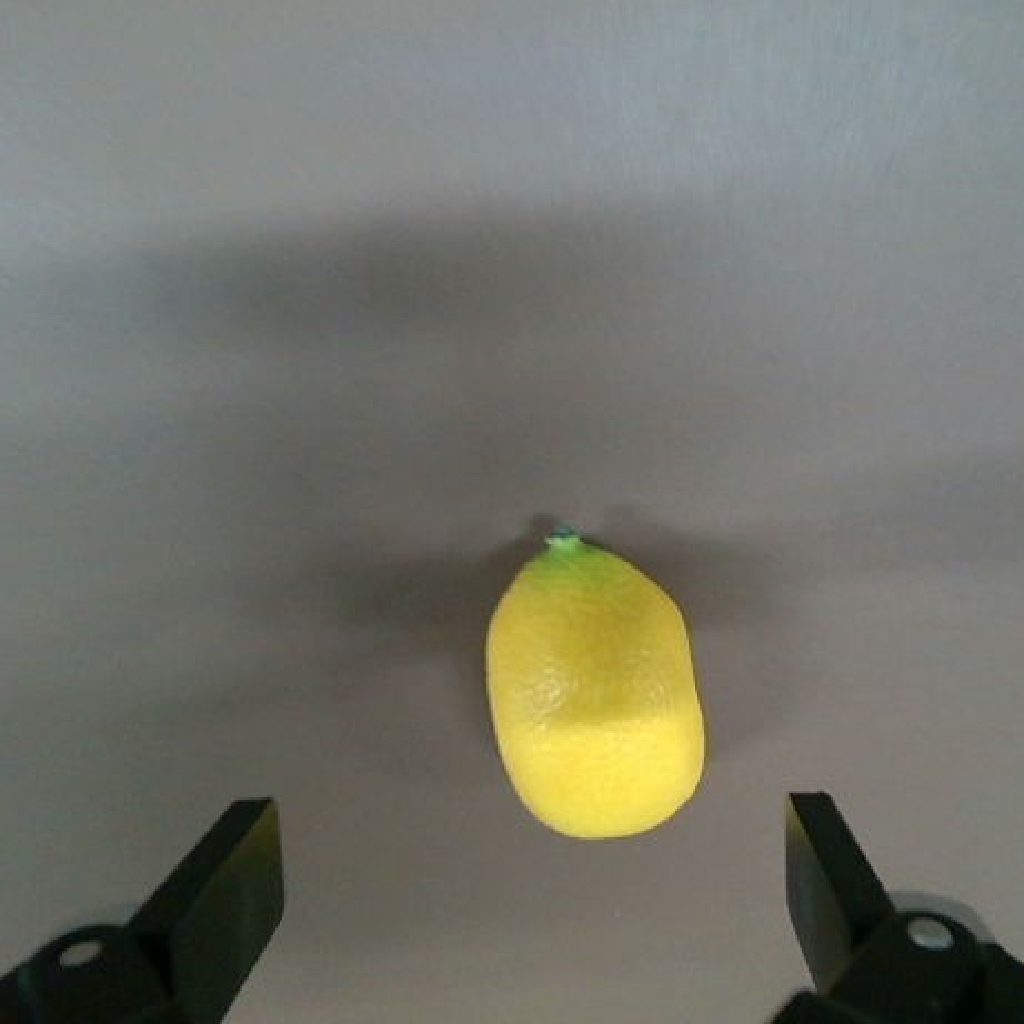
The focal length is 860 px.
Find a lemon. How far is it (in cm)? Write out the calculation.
Pixel: (591, 689)
Edge pixels: (562, 534), (620, 835)
Size in pixels = sqrt((620 - 562)^2 + (835 - 534)^2) = 307 px
True size: about 8.3 cm
Distance = focal length * true size / size in pixels = 860 * 8.3 / 307 = 23.3 cm
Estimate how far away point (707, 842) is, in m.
0.296
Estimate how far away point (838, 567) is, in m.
0.258
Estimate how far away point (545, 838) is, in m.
0.297
